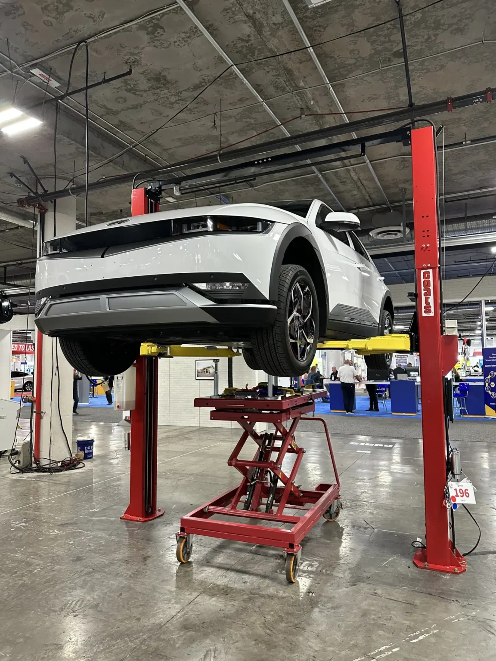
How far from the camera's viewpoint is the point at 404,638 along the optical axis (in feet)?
7.49

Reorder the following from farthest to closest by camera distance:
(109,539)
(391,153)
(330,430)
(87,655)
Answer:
1. (330,430)
2. (391,153)
3. (109,539)
4. (87,655)

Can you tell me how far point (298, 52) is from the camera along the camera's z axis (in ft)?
14.0

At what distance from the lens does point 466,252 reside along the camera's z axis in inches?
449

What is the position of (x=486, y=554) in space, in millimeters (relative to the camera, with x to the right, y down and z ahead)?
(1789, 1682, 3322)

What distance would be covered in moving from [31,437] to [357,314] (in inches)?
205

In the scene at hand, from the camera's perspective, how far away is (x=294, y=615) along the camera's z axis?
2523mm

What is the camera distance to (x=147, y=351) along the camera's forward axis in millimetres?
3904

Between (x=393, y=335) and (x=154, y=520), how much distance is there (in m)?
2.85

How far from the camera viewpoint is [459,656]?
2.13 meters

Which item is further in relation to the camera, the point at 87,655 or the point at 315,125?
the point at 315,125

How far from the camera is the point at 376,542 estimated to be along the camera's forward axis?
11.7 feet

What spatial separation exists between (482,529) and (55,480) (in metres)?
4.95

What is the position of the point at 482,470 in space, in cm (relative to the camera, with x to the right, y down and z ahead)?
(320, 190, 604)

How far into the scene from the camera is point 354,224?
332 centimetres

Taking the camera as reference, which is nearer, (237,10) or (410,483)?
(237,10)

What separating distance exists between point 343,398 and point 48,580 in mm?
10810

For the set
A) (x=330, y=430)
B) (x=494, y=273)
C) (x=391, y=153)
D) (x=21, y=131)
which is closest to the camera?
(x=21, y=131)

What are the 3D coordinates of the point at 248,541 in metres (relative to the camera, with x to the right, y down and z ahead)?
(0.00, 1.45, 3.05)

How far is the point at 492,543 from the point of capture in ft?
11.6

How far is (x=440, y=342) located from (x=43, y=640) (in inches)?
119

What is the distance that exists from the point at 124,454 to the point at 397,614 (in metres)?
5.80

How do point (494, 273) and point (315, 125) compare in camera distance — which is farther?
point (494, 273)
